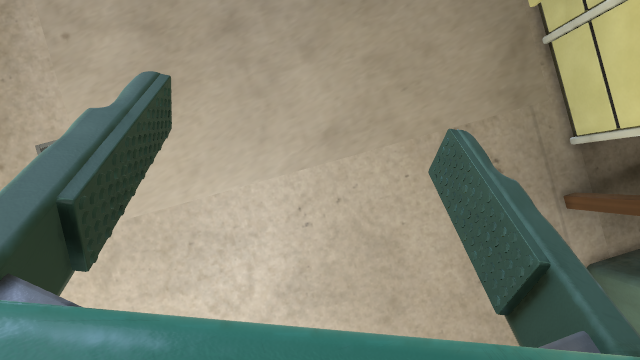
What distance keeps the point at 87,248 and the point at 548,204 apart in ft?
4.572

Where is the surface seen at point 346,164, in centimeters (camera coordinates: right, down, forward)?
(8.4, -4.9, 118.3)

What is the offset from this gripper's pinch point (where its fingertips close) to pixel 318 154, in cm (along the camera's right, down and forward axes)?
(-0.2, -6.1, 103.2)

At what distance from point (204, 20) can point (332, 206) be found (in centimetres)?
70.3

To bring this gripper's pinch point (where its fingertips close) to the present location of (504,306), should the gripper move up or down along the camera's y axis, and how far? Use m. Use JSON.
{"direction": "down", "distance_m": 0.054}

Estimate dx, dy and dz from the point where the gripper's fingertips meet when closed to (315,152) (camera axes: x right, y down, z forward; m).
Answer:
(-0.011, -0.067, 1.032)

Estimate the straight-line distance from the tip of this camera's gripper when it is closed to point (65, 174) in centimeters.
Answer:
8.6

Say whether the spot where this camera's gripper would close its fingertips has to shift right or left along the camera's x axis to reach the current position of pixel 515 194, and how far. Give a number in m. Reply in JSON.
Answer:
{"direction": "right", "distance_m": 0.063}

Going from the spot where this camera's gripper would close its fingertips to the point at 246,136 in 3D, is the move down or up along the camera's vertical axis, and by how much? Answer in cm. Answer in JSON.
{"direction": "up", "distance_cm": 11.6}

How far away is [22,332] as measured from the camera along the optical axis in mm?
40

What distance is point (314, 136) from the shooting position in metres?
1.177

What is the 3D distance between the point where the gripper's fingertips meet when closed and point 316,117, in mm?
1047

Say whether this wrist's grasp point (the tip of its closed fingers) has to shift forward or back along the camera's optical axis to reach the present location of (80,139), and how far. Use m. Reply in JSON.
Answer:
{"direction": "back", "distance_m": 0.055}

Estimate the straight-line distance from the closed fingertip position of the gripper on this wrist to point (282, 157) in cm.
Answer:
103.3

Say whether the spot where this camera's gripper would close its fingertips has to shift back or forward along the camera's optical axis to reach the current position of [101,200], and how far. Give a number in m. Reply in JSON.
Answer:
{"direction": "back", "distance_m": 0.057}

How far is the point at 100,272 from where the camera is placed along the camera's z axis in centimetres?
113.7

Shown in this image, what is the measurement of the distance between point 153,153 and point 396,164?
3.644 feet

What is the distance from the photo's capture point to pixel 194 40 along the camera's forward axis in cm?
115.5

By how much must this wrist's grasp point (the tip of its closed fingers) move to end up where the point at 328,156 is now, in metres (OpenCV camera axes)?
(0.030, -0.054, 1.034)

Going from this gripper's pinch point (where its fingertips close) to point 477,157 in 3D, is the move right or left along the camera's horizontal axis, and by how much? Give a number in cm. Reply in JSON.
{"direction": "right", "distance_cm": 5.8}
